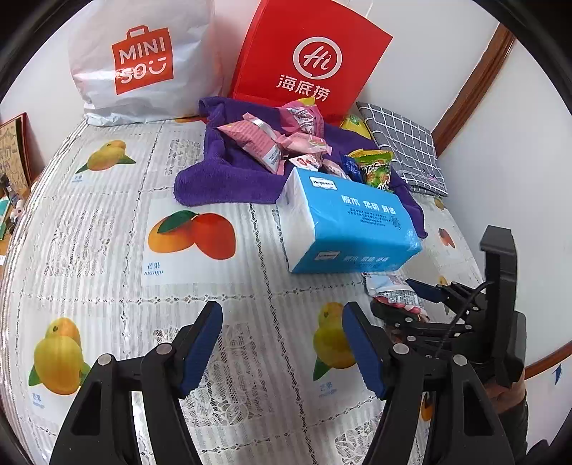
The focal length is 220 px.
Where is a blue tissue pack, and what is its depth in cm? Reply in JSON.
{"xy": [338, 225], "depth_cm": 17.8}
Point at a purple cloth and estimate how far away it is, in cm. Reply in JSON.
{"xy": [229, 175], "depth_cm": 20.0}
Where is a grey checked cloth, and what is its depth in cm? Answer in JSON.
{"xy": [410, 141], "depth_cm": 48.6}
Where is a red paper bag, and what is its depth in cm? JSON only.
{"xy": [302, 67], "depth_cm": 26.9}
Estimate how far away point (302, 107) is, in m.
0.27
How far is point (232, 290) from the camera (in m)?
0.18
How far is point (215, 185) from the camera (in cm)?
20.3
